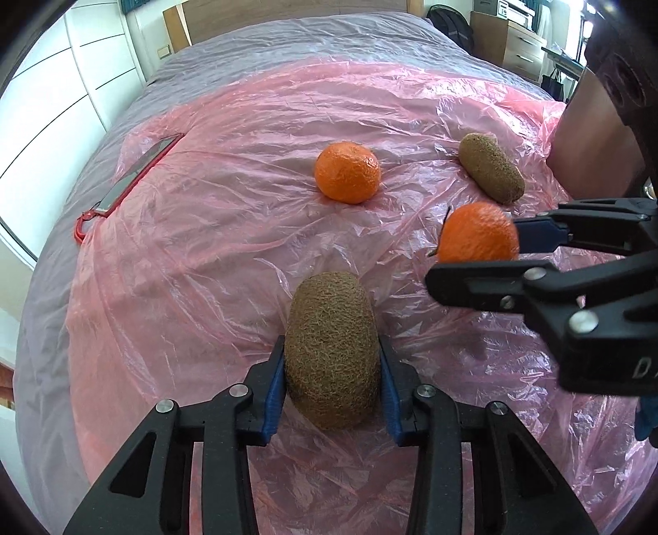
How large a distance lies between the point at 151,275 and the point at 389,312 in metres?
0.15

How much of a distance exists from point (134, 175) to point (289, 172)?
9.50 inches

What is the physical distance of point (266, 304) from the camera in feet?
0.42

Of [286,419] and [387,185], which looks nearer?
[286,419]

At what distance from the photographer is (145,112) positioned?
38.4cm

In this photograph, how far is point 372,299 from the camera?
124mm

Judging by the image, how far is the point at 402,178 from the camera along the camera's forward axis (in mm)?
169

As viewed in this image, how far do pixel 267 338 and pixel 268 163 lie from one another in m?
0.13

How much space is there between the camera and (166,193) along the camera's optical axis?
17.7 centimetres

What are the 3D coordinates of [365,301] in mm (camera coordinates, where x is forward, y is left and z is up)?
(109, -15, -10)

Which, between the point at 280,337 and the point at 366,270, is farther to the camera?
the point at 366,270

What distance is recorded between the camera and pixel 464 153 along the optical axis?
171 millimetres

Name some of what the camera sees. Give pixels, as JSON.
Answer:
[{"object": "grey bed", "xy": [288, 50]}]

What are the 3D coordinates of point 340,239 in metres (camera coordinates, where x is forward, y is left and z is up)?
(0.145, -0.006, 0.022)

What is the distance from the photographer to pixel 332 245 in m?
0.14

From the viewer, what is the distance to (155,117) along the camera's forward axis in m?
0.33

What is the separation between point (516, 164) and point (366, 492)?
28.0 cm

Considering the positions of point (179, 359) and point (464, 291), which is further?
point (179, 359)
